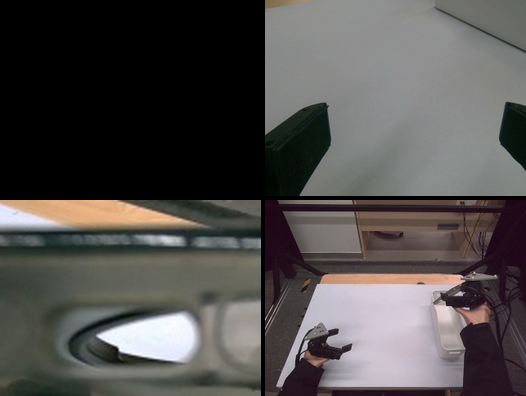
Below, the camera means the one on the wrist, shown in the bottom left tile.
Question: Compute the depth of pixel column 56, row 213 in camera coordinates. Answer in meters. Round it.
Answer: 0.58 m

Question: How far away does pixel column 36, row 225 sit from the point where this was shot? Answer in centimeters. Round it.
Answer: 54 cm

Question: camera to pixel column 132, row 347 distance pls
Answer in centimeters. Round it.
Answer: 38 cm

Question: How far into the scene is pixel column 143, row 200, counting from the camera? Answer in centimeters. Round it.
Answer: 162 cm

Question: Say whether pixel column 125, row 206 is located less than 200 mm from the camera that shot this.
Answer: No

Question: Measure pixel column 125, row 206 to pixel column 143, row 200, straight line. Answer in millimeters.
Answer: 1073 mm

